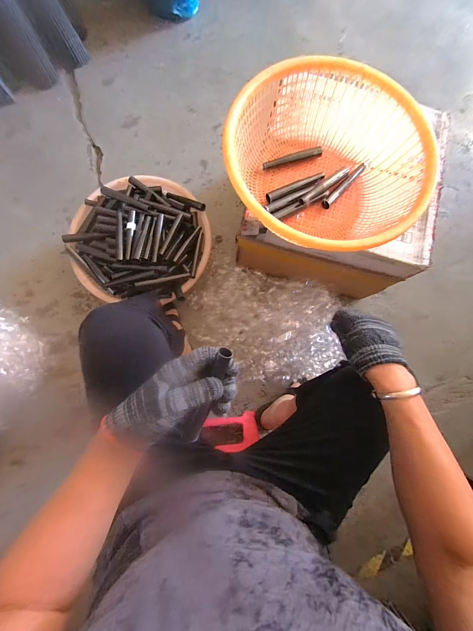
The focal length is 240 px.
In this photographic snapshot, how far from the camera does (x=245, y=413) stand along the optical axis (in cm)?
76.4

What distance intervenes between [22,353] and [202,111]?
1.018 metres

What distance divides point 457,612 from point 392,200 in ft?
2.054

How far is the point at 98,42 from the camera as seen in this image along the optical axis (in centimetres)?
94.2

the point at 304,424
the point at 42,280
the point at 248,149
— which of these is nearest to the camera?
the point at 304,424

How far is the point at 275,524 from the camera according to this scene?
28.1cm

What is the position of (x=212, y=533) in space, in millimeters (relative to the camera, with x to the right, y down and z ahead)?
(-23, 214, 239)

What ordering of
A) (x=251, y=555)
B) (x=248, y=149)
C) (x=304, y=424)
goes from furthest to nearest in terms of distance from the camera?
1. (x=248, y=149)
2. (x=304, y=424)
3. (x=251, y=555)

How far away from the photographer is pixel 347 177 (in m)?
0.565

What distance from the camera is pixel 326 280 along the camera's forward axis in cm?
80.3

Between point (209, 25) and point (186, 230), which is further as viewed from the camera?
point (209, 25)

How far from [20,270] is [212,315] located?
2.202 ft

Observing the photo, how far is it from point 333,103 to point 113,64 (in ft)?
3.023

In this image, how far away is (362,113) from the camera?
1.768 feet

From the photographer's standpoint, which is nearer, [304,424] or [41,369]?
[304,424]

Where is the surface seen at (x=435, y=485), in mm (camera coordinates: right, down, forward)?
(227, 193, 276)

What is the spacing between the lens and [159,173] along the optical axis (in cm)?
88.0

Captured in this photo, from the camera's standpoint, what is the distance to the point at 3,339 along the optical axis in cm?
63.9

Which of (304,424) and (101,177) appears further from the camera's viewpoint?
(101,177)

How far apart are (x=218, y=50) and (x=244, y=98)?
2.695 ft

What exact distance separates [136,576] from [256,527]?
0.127 metres

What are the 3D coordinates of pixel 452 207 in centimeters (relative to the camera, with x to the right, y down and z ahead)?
(82.9, -41.5, 93.4)

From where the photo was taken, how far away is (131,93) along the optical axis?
2.985 feet
